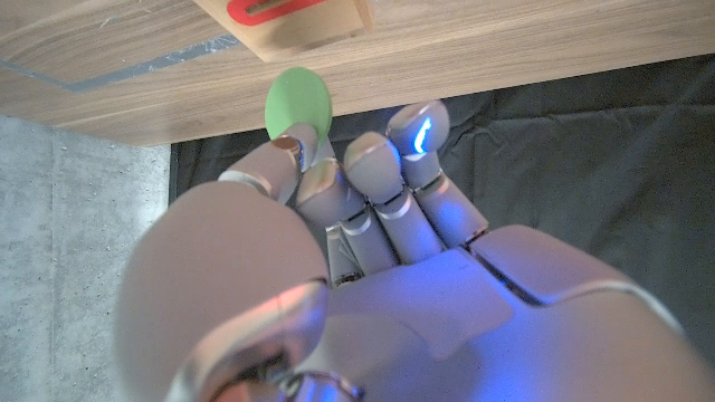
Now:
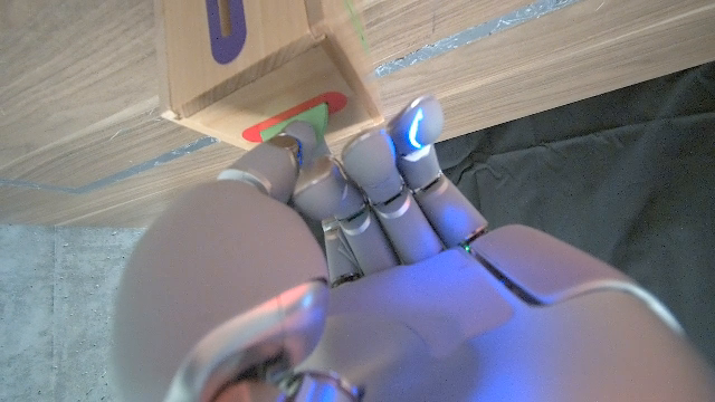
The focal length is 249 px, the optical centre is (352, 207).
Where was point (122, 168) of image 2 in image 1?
[115, 67]
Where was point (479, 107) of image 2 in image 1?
[489, 61]
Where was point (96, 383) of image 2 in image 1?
[93, 282]
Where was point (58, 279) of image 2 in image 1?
[56, 180]
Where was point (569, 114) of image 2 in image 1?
[583, 87]
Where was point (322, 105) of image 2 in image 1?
moved
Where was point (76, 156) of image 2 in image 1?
[67, 43]
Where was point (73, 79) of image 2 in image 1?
out of view
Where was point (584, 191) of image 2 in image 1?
[580, 169]
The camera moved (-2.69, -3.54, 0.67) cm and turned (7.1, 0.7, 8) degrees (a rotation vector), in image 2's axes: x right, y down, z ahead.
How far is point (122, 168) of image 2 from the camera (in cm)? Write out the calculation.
Match in image 1: (115, 67)
Lens distortion: small, but non-square pixels can throw off triangulation
Depth by eye ≈ 33.8 cm
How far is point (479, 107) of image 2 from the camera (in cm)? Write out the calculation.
Match in image 1: (489, 61)
Lens distortion: small, but non-square pixels can throw off triangulation
Depth by eye ≈ 38.3 cm
